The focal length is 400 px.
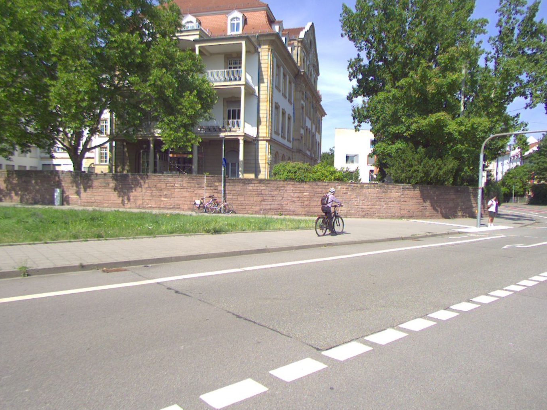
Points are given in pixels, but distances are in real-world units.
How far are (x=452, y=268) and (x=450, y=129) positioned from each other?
18586 millimetres

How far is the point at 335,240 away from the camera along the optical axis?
13.4 metres

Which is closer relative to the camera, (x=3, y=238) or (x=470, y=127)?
(x=3, y=238)

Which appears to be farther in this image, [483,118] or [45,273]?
[483,118]

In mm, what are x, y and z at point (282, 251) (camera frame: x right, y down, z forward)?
(263, 1256, 11181)

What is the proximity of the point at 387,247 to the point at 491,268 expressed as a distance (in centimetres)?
380

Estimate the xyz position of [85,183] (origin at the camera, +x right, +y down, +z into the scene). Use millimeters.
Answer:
(-12793, -1405, 26764)

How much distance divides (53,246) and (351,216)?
19095mm

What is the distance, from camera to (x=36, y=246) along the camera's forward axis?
9618 millimetres

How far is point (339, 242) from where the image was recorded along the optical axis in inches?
523

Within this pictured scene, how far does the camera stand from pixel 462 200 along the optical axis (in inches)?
1175

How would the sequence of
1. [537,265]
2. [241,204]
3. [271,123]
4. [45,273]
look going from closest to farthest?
[45,273] → [537,265] → [241,204] → [271,123]

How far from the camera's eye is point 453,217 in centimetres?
2905

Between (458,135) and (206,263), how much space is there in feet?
75.1

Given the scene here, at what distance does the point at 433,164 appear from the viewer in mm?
26056

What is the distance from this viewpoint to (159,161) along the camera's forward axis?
122ft

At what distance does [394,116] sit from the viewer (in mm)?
29093

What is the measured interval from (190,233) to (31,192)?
21.3 metres

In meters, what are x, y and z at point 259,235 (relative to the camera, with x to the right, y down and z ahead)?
(-0.48, 0.99, 13.52)

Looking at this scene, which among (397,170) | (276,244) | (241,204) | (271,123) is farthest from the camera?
(271,123)

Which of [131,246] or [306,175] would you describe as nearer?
[131,246]

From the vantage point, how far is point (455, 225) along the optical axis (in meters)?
22.7

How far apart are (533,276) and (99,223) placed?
12.6 meters
